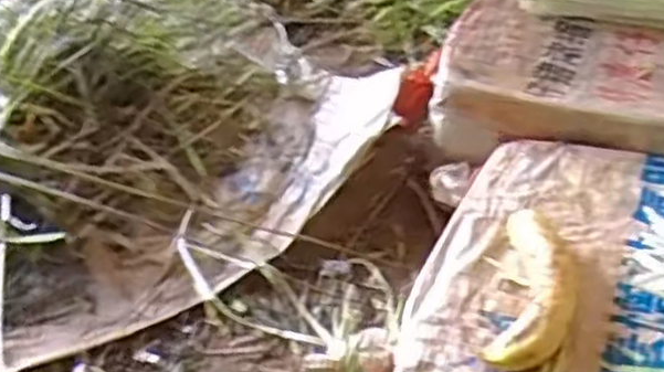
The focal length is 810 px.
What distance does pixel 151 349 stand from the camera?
93.1 cm

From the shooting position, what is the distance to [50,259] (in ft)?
3.41

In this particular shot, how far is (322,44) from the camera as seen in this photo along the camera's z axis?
1.48 m

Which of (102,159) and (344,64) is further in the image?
(344,64)

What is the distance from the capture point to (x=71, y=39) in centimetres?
123.0

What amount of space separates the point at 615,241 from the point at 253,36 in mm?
862

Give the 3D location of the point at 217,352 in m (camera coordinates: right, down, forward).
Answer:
(-0.130, 0.189, 0.921)

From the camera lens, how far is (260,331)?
0.93 metres

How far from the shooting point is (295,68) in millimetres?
1383

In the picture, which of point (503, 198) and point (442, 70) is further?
point (442, 70)

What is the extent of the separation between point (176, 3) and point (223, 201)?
0.59 metres

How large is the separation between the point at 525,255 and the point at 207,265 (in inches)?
16.98

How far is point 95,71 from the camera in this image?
1214 mm

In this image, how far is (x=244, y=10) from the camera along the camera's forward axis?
1.54 metres

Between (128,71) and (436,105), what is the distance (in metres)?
0.52

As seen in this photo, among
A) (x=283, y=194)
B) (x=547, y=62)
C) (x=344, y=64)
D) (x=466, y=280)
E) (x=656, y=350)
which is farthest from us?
(x=344, y=64)

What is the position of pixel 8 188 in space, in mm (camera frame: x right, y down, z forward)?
(-417, 3, 1065)

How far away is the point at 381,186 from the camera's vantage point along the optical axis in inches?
44.84

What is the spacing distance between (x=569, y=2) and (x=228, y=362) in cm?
63.9

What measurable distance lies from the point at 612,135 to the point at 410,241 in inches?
10.88

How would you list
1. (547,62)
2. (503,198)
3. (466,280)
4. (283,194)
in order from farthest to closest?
(283,194) > (547,62) > (503,198) > (466,280)

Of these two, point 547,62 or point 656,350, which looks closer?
point 656,350

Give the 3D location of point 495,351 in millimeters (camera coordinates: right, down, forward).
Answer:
(136, 138, 669)
